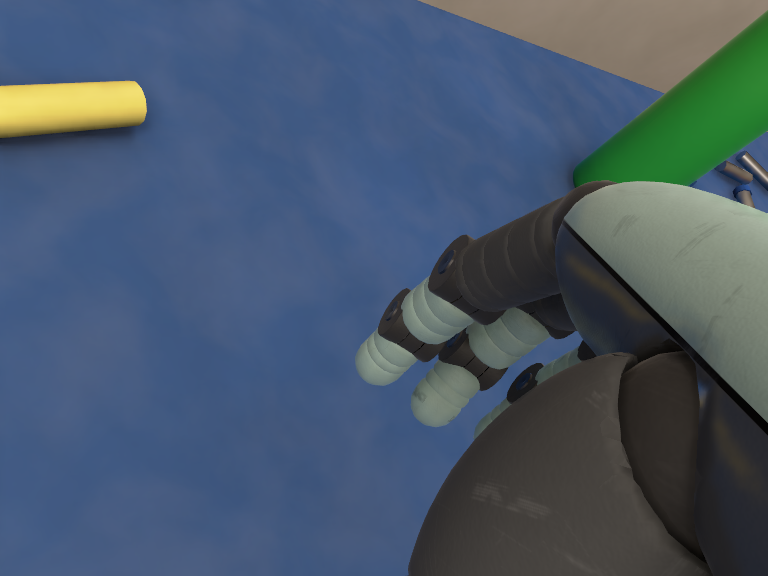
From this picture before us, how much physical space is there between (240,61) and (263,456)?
0.822 feet

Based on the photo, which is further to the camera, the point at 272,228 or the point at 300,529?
the point at 272,228

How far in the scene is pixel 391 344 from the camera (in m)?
0.187

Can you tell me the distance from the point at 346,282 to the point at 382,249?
0.042 m

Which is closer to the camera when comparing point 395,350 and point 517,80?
point 395,350

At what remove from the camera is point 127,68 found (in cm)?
38.8

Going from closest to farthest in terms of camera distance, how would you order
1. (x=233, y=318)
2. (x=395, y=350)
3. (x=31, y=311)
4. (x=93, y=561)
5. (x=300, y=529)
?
(x=395, y=350)
(x=93, y=561)
(x=31, y=311)
(x=300, y=529)
(x=233, y=318)

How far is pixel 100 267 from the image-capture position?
1.044 feet

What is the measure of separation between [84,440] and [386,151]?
28.2 centimetres

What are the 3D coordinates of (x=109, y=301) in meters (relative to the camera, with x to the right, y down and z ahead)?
(-0.118, 0.006, 0.313)

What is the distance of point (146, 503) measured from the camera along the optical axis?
279 mm

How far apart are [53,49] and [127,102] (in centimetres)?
5.5

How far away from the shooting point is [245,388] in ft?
1.083

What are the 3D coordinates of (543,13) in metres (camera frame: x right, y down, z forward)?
(0.445, -0.765, 2.025)

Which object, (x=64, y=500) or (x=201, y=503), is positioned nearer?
(x=64, y=500)

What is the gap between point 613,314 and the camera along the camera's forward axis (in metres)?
0.092

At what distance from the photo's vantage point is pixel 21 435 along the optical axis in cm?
26.5

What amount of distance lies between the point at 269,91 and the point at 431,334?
0.311m

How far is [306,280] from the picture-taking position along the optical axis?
385 millimetres

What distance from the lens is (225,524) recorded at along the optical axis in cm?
29.3

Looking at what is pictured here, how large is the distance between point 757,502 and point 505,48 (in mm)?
673

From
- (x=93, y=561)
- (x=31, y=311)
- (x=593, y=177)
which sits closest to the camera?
(x=93, y=561)

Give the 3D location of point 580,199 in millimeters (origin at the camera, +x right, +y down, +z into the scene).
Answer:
(34, -15, 125)
